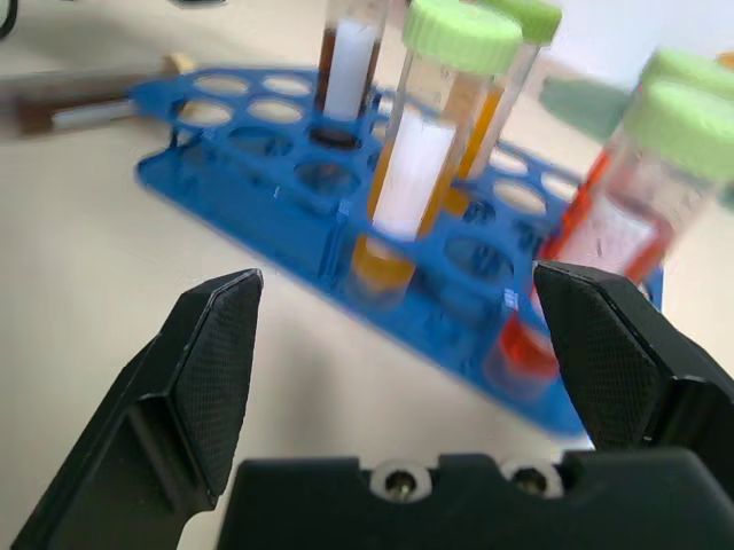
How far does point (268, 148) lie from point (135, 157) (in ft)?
0.263

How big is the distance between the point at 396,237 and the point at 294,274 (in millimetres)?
54

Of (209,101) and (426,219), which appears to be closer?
(426,219)

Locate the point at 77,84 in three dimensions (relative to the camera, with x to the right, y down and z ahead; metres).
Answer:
(-0.151, -0.101, 0.237)

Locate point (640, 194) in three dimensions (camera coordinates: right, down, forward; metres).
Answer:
(0.074, -0.022, 0.121)

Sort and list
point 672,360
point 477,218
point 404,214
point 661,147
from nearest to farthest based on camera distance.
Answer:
1. point 672,360
2. point 661,147
3. point 404,214
4. point 477,218

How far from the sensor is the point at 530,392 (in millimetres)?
172

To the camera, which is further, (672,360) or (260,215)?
(260,215)

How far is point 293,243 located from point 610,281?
13.9 centimetres

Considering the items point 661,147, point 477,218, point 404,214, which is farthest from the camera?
point 477,218

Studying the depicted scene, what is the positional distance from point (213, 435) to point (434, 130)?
0.109 m

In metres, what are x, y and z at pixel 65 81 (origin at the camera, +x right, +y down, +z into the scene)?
(-0.155, -0.101, 0.233)

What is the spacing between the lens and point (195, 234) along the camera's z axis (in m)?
0.204

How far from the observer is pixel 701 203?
0.372ft

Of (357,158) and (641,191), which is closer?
(641,191)

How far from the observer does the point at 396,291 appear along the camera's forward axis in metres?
0.189

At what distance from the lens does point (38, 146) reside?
222mm

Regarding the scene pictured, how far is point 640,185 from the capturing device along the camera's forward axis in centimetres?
12.0

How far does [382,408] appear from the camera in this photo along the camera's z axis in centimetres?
16.4

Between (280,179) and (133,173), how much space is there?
0.314 feet

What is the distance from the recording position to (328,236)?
0.177 meters

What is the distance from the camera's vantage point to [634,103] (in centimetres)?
12.1

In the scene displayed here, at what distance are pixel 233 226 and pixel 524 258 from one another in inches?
5.02
